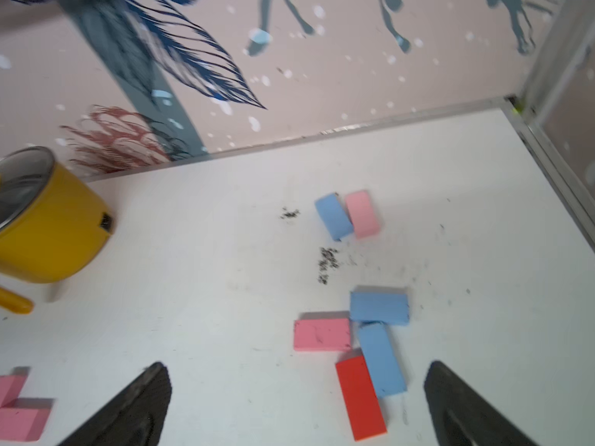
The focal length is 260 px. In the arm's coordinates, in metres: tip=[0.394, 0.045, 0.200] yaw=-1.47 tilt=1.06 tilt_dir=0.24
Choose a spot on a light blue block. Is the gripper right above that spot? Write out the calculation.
Light blue block: at (387, 378)
Spot straight below the gripper: (342, 396)
Gap right in the picture ≈ 0.044 m
Gap up in the picture ≈ 0.015 m
Picture right, in the arm's axes = (cos(yaw), sin(yaw)) = (cos(-1.47), sin(-1.47)) = (0.101, -0.995)
Picture up, in the arm's axes = (-sin(yaw), cos(yaw)) = (0.995, 0.101)
Move = gap right × picture right + gap up × picture up = 0.044 × (0.101, -0.995) + 0.015 × (0.995, 0.101) = (0.019, -0.042) m
Target = tip + move = (0.394, 0.045) + (0.019, -0.042) = (0.413, 0.003) m
Length of the move = √(0.019² + (-0.042)²) = 0.046 m
Lined up (within 0.02 m)? 0.046 ≥ 0.02, so no
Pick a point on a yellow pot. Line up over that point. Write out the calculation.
Yellow pot: at (26, 223)
Spot straight below the gripper: (342, 396)
Gap right in the picture ≈ -0.370 m
Gap up in the picture ≈ 0.168 m
Picture right, in the arm's axes = (cos(yaw), sin(yaw)) = (cos(-1.47), sin(-1.47)) = (0.101, -0.995)
Picture up, in the arm's axes = (-sin(yaw), cos(yaw)) = (0.995, 0.101)
Move = gap right × picture right + gap up × picture up = -0.370 × (0.101, -0.995) + 0.168 × (0.995, 0.101) = (0.130, 0.385) m
Target = tip + move = (0.394, 0.045) + (0.130, 0.385) = (0.524, 0.430) m
Length of the move = √(0.130² + 0.385²) = 0.406 m
Lined up to begin with (within 0.02 m)? 0.406 ≥ 0.02, so no
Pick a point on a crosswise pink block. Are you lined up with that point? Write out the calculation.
Crosswise pink block: at (3, 421)
Spot straight below the gripper: (342, 396)
Gap right in the picture ≈ -0.390 m
Gap up in the picture ≈ -0.025 m
Picture right, in the arm's axes = (cos(yaw), sin(yaw)) = (cos(-1.47), sin(-1.47)) = (0.101, -0.995)
Picture up, in the arm's axes = (-sin(yaw), cos(yaw)) = (0.995, 0.101)
Move = gap right × picture right + gap up × picture up = -0.390 × (0.101, -0.995) + (-0.025) × (0.995, 0.101) = (-0.064, 0.386) m
Target = tip + move = (0.394, 0.045) + (-0.064, 0.386) = (0.330, 0.431) m
Length of the move = √((-0.064)² + 0.386²) = 0.391 m
Lined up (within 0.02 m)? 0.391 ≥ 0.02, so no
